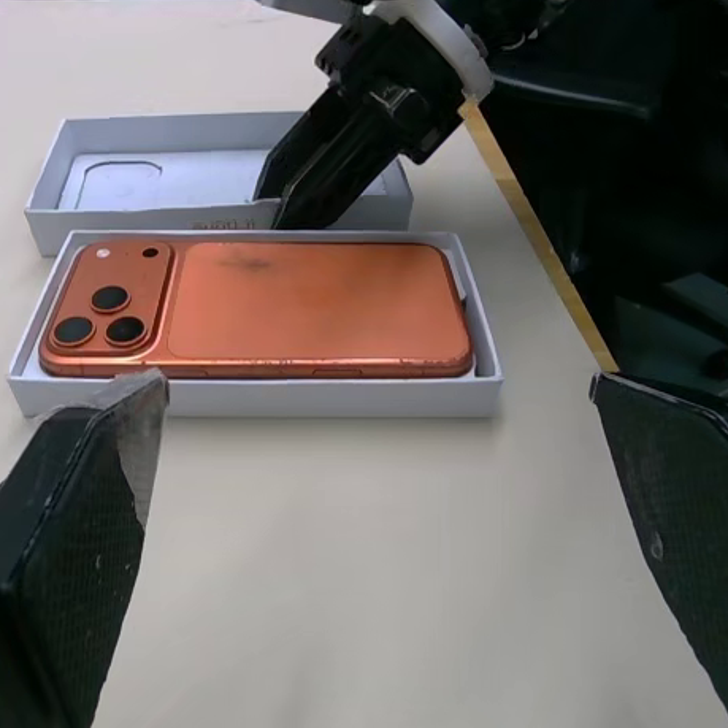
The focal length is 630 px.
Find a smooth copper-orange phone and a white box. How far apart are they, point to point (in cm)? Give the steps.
Smooth copper-orange phone: pixel (191, 308), depth ≈ 23.9 cm
White box: pixel (473, 394), depth ≈ 22.0 cm
Gap in the image plane ≈ 10.7 cm
Depth gap = 23.9 − 22.0 = 1.9 cm
Straight-line distance = √(gap in the image plane² + depth gap²) = √(10.7² + 1.9²) = 10.9 cm
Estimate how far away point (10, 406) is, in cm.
22.7
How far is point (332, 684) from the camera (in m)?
0.163
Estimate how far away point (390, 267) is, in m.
0.262
